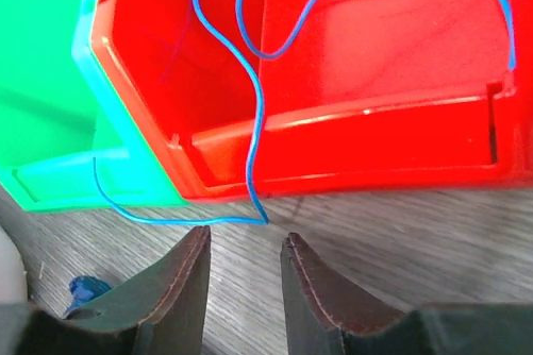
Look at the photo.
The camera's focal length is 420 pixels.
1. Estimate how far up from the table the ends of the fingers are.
Approximately 2.0 cm.
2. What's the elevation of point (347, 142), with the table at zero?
Approximately 4.4 cm.
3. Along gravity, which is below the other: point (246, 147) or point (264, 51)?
Point (264, 51).
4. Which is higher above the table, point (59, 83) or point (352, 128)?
Point (352, 128).
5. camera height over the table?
Approximately 14.2 cm.
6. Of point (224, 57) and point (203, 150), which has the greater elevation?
Point (203, 150).
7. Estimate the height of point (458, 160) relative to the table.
Approximately 3.8 cm.
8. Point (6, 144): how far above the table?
Approximately 4.8 cm.
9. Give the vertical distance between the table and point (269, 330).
Approximately 0.0 cm.
